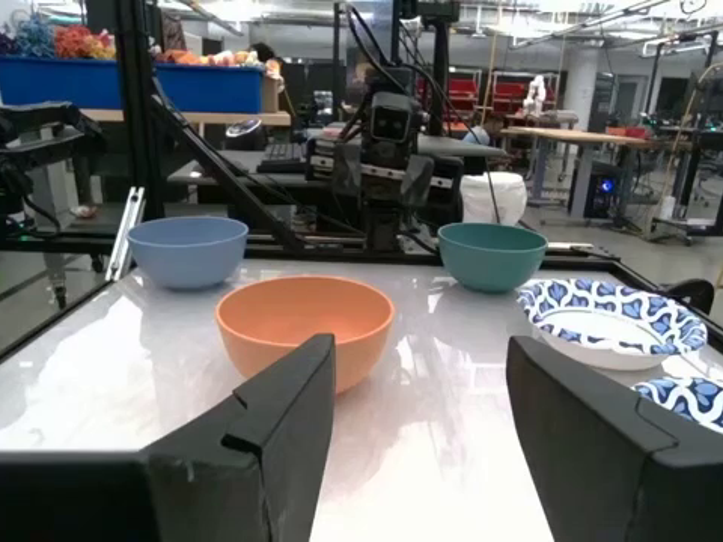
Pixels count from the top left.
Question: distance from camera to the spot at pixel (555,70)? Roughly is fine. Tell me briefly.
Answer: About 184 in from the camera.

Question: is the spot at pixel (383,475) nearer to camera compared to the spot at pixel (693,247)
Answer: Yes.

Question: Depth reading at the spot at pixel (396,131)? Roughly is fine. Tell me briefly.
Answer: Maybe 23 in.

Question: depth of the spot at pixel (515,103)
Roughly is fine. Tell me briefly.
Answer: Maybe 179 in.

Question: does the spot at pixel (253,265) exceed 10 in in distance from the camera
Answer: Yes.

